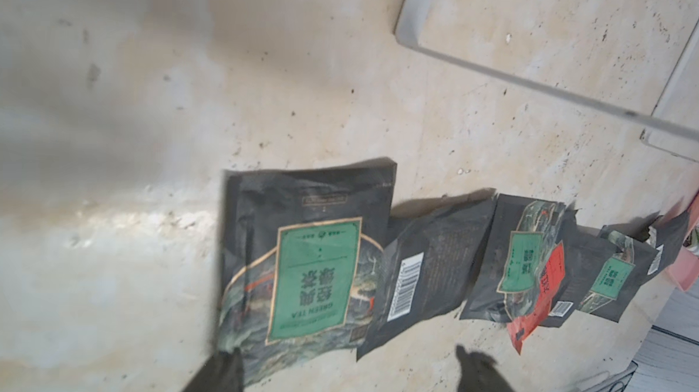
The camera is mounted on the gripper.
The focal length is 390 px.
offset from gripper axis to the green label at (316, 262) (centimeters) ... left 0.8, down 2.7
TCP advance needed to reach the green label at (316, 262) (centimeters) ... 6.1
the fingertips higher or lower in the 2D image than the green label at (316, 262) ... lower
